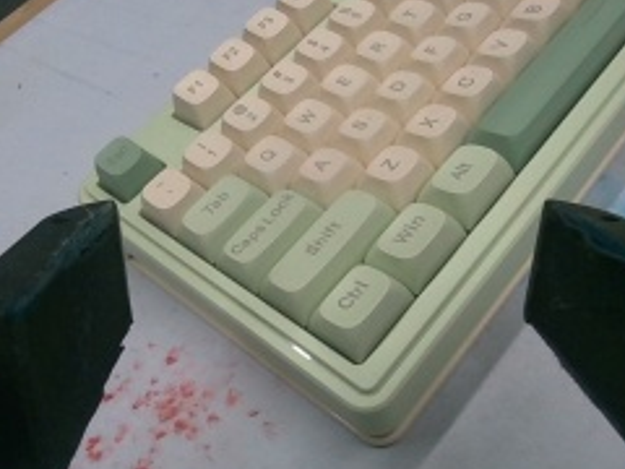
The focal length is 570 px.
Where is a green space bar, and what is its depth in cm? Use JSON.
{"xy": [519, 121], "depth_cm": 15.7}
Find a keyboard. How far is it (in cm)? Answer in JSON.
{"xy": [423, 97], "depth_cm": 17.6}
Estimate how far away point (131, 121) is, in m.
0.28
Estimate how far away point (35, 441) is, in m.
0.08
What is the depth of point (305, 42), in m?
0.20
